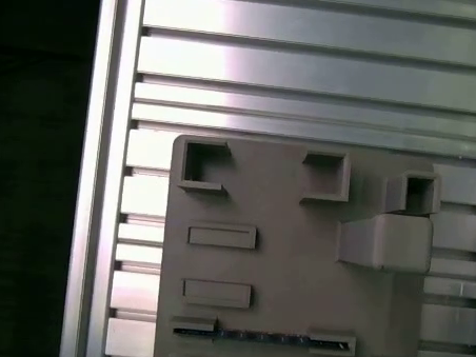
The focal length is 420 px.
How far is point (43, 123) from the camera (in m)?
1.137
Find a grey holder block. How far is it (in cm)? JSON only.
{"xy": [388, 242], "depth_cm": 20.7}
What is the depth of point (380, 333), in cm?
34.6
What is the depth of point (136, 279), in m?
0.349
